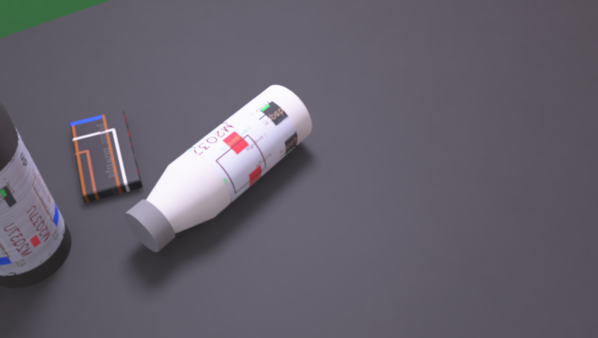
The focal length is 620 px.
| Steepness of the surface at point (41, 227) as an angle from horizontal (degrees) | 90 |
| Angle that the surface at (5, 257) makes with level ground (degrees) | 90 |
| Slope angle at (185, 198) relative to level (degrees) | 41 |
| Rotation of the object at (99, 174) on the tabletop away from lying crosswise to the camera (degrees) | 70 |
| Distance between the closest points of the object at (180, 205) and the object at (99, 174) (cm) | 2.3 |
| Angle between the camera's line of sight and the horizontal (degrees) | 50 |
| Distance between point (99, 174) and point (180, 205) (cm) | 8.1 |
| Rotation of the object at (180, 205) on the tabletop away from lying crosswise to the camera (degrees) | 49 |
